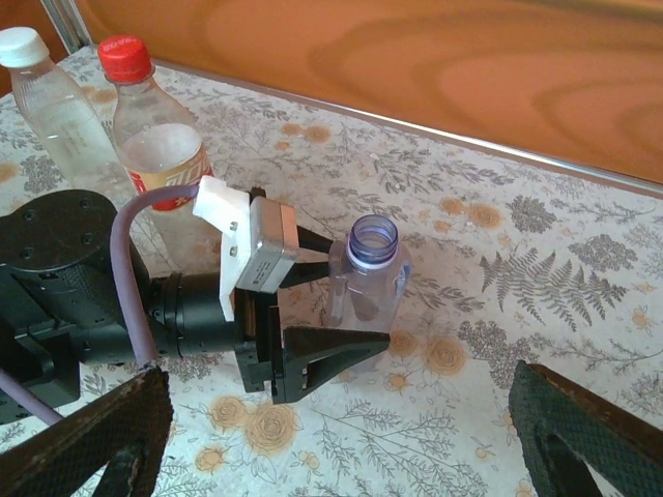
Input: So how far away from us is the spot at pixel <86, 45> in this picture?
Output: It's 789 millimetres away.
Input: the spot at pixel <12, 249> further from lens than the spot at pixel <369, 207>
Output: nope
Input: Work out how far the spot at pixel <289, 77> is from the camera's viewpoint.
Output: Close to 664 millimetres.
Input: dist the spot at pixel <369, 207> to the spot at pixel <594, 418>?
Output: Somewhere around 446 millimetres.
